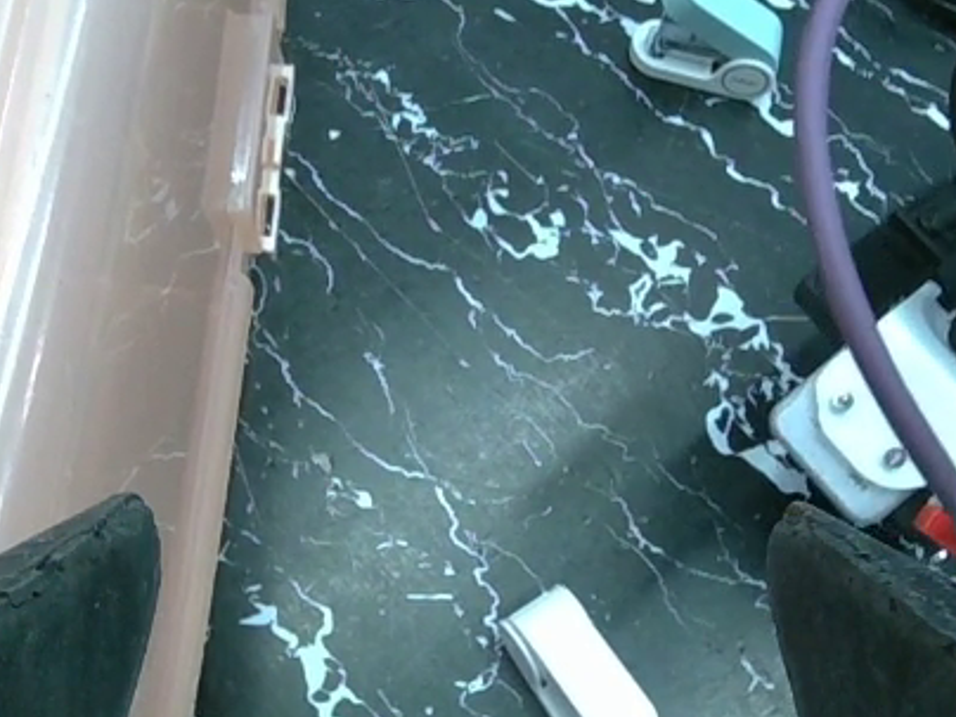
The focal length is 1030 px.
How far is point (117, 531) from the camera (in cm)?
13.2
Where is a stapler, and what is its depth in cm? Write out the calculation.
Location: (706, 46)
Opposite edges: (664, 14), (778, 71)
Span in the image = √((778 - 664)² + (71 - 14)²) = 127 px
Real span ≈ 5.9 cm
Depth = focal length × real span / span in the image = 1030 × 5.9 / 127 = 47.9 cm
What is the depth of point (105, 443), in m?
0.22
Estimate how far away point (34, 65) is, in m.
0.21
